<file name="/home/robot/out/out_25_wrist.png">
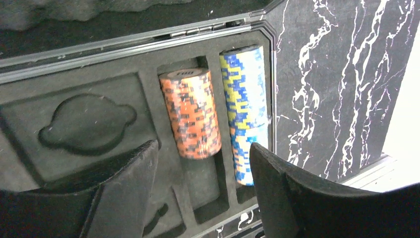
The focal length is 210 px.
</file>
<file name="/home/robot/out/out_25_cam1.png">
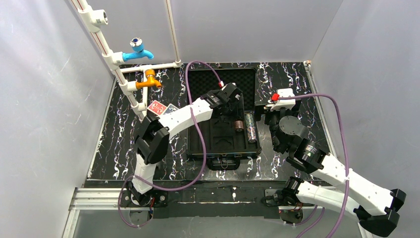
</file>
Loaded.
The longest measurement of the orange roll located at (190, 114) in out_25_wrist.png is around 74 mm.
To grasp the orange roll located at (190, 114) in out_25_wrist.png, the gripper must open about 37 mm.
